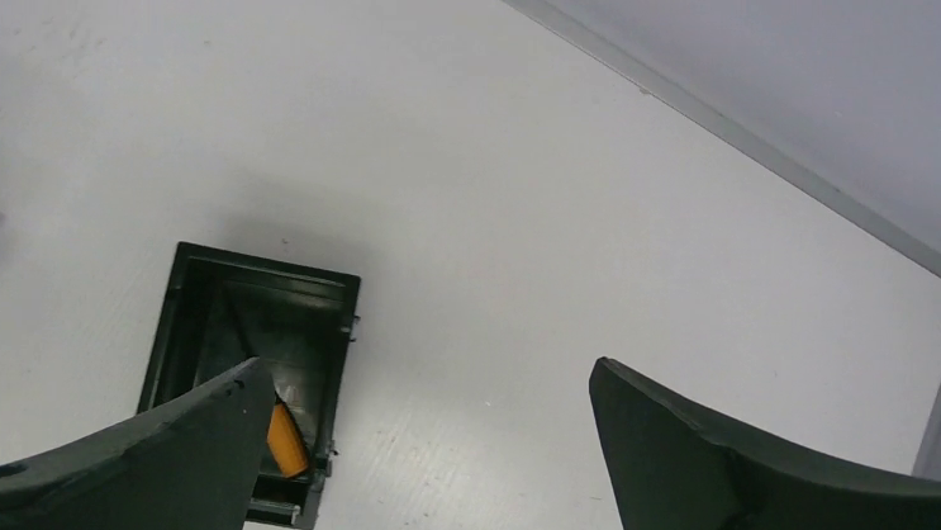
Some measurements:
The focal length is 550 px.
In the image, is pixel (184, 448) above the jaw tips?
no
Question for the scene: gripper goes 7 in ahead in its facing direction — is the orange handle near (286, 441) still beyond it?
no
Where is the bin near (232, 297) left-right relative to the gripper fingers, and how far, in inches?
left 6.2 in
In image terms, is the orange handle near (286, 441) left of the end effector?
yes
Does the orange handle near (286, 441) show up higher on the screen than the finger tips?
no
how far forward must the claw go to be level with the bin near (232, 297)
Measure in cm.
19.2 cm
